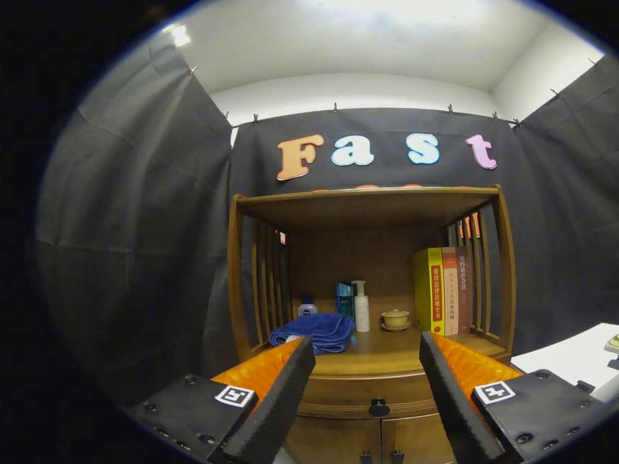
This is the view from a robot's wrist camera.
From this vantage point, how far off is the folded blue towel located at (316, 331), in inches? 20.0
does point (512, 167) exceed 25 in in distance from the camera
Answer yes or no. yes
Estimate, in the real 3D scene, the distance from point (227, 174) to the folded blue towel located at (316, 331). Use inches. 47.3
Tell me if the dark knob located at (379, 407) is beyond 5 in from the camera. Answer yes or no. yes
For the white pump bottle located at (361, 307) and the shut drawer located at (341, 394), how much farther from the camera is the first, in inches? 13.0
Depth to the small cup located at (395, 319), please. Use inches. 23.8
